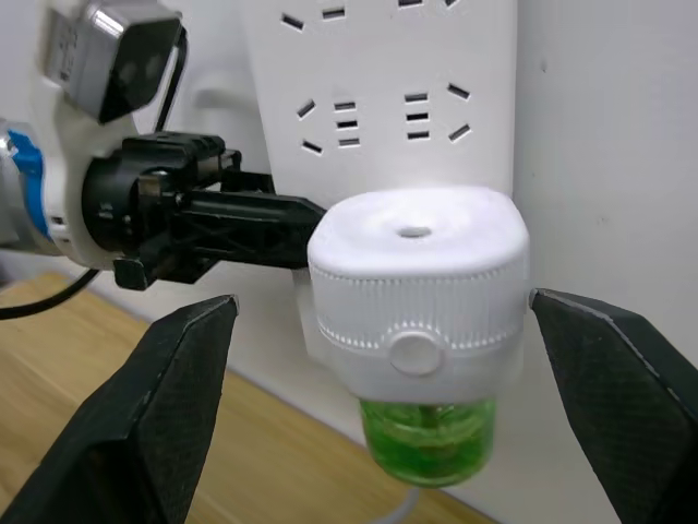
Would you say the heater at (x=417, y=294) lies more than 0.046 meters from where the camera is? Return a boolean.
true
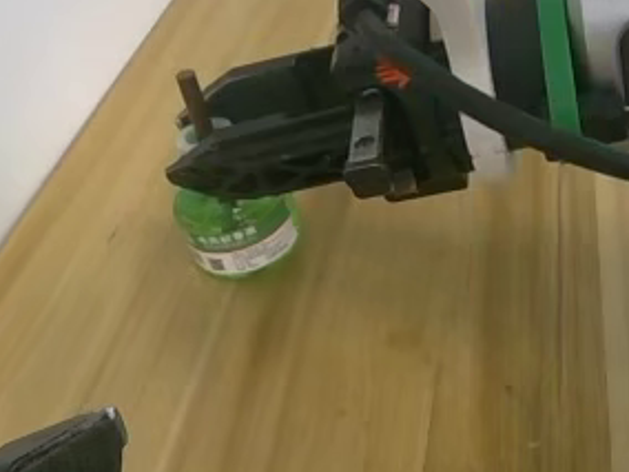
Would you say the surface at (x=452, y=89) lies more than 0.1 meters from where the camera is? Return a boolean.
true
